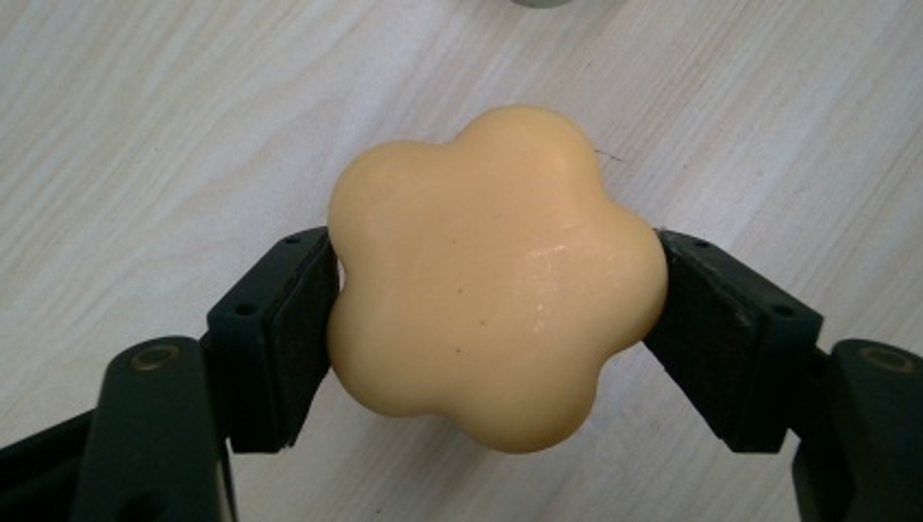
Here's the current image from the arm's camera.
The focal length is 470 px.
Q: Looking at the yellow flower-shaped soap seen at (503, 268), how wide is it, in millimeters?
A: Looks like 58 millimeters.
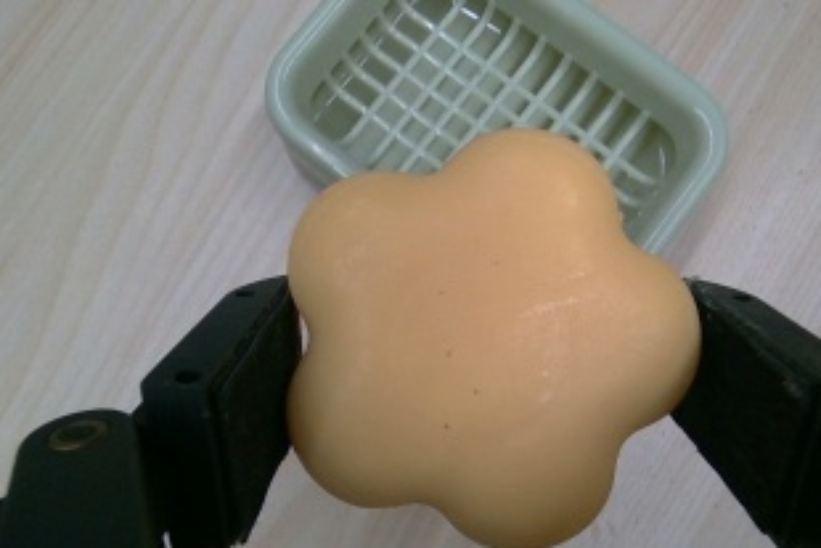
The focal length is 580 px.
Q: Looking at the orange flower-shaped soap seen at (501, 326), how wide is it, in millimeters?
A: Looks like 58 millimeters.
